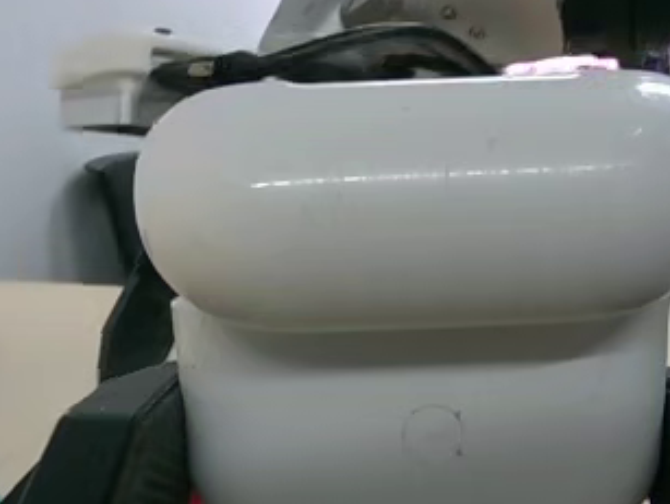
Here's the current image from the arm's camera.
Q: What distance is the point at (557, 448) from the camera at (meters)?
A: 0.081 m.
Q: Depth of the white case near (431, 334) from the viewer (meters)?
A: 0.082 m.
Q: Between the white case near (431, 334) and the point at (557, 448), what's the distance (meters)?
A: 0.016 m.
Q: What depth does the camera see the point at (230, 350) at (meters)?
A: 0.085 m.
